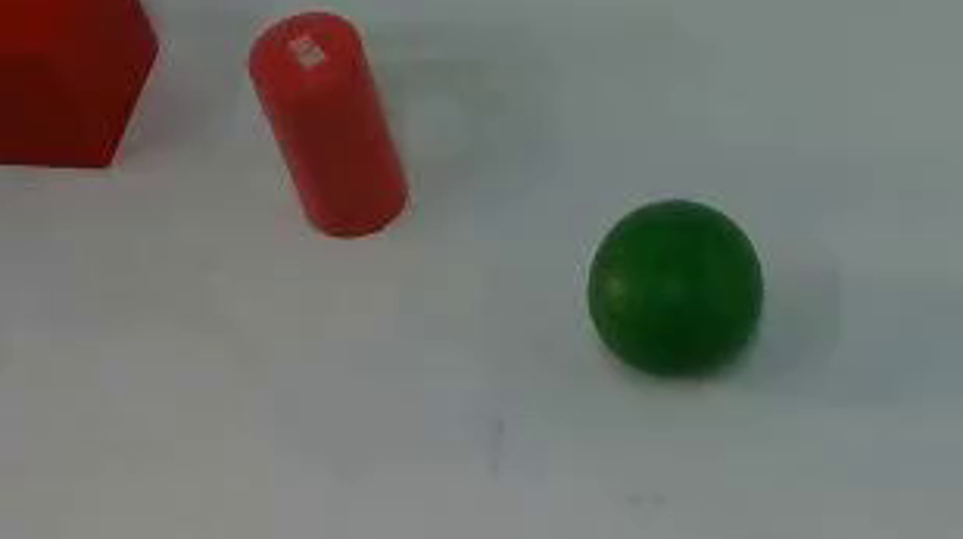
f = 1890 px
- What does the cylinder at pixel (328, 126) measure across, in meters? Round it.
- About 0.03 m.
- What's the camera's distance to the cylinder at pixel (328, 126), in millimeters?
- Somewhere near 480 mm.
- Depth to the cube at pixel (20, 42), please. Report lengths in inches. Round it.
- Depth: 20 in.
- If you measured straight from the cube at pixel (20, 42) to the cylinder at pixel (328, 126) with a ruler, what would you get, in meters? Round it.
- ~0.09 m
